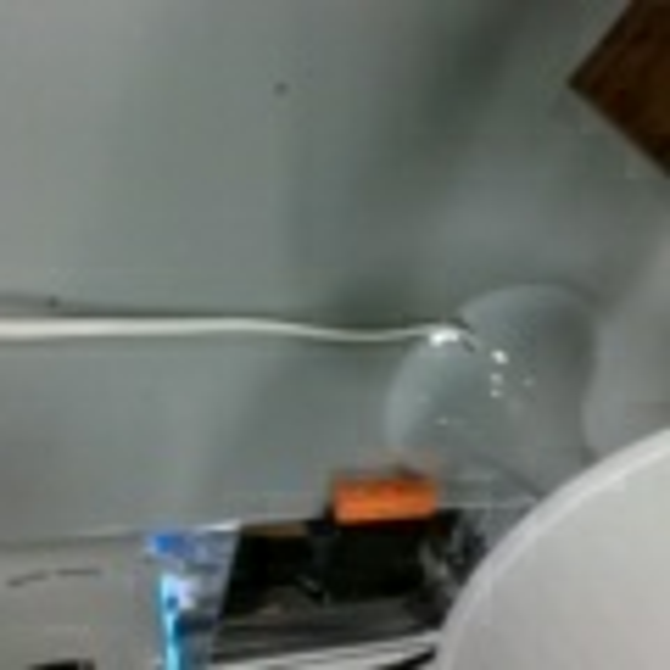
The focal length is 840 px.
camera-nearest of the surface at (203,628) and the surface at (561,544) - The surface at (561,544)
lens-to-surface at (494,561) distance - 30 centimetres
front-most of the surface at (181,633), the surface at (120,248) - The surface at (120,248)
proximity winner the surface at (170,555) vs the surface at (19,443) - The surface at (19,443)
